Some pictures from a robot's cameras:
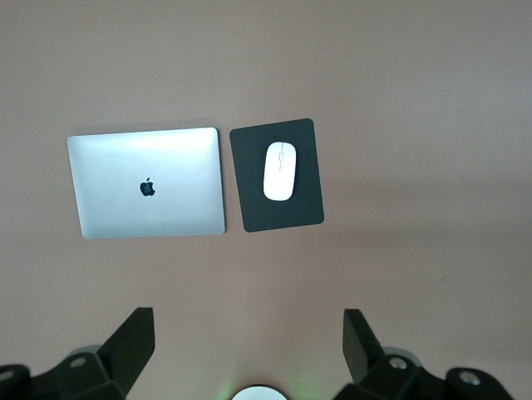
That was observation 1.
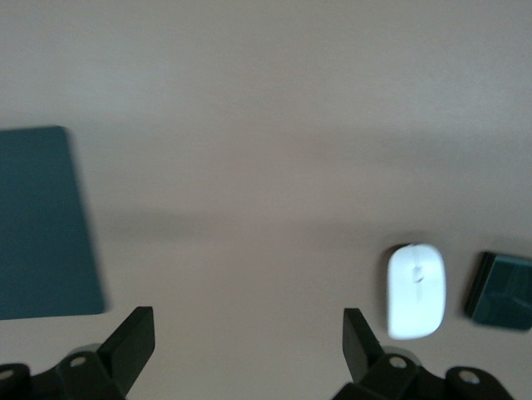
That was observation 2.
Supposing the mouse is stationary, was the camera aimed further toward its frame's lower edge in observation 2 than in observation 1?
No.
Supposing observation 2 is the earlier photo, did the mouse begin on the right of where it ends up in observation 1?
Yes.
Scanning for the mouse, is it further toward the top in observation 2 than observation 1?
No.
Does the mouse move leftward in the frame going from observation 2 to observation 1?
Yes.
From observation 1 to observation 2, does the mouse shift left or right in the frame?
Right.
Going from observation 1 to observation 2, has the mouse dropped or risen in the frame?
Dropped.
